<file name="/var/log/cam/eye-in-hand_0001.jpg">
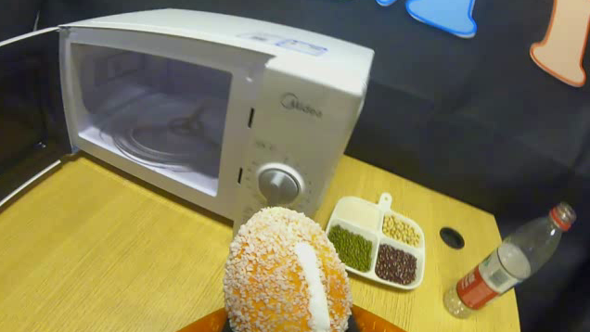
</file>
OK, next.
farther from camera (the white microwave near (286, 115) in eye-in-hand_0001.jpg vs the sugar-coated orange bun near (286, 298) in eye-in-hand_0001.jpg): the white microwave
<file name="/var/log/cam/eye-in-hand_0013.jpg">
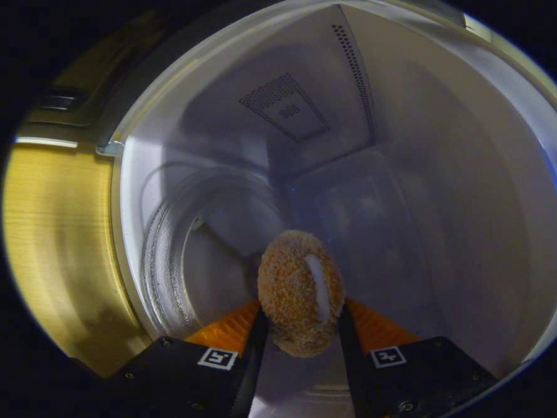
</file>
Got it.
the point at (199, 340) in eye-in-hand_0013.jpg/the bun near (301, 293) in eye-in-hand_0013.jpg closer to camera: the point at (199, 340) in eye-in-hand_0013.jpg
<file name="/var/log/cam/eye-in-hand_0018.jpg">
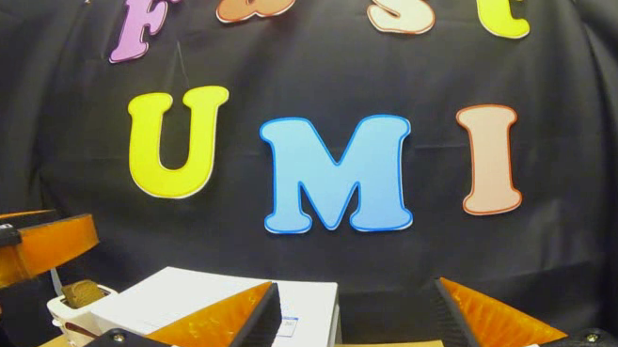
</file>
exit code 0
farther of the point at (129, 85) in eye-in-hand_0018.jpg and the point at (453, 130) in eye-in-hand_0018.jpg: the point at (129, 85) in eye-in-hand_0018.jpg
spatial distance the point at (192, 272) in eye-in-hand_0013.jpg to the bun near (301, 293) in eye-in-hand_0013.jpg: 75 mm
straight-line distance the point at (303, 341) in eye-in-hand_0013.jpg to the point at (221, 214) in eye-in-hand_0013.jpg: 126 mm
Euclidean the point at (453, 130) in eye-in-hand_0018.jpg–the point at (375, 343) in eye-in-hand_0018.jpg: 625 mm
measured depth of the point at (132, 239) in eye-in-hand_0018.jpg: 712 mm
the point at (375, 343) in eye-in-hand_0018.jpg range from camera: 628 mm
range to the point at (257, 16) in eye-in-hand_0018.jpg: 655 mm
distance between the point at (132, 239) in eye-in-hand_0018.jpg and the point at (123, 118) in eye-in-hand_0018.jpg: 372 mm
